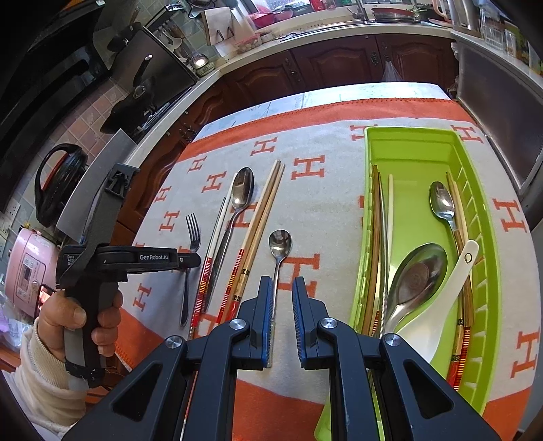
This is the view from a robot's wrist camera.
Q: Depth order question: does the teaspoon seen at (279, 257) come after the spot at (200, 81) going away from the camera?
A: nope
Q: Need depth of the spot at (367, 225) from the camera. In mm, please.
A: About 151 mm.
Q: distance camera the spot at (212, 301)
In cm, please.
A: The depth is 23 cm.
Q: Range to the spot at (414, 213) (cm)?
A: The depth is 18 cm.
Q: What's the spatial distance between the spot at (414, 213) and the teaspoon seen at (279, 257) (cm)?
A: Around 15 cm.
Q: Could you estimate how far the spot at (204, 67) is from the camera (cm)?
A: Around 79 cm.
